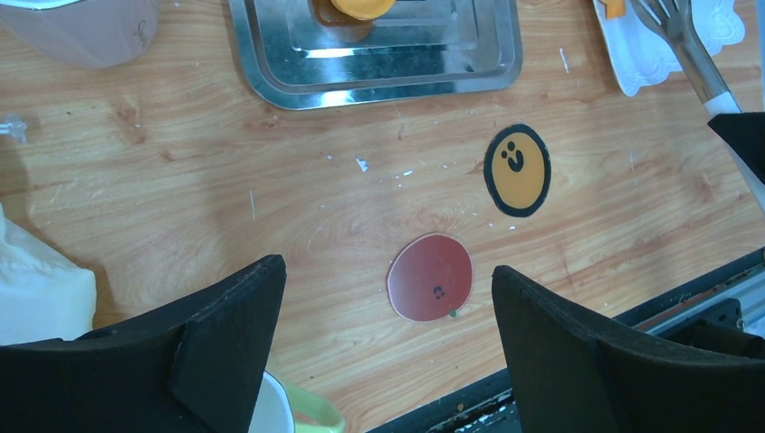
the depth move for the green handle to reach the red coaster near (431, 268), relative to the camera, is farther
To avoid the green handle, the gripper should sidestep right.
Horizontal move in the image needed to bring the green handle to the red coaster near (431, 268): right.
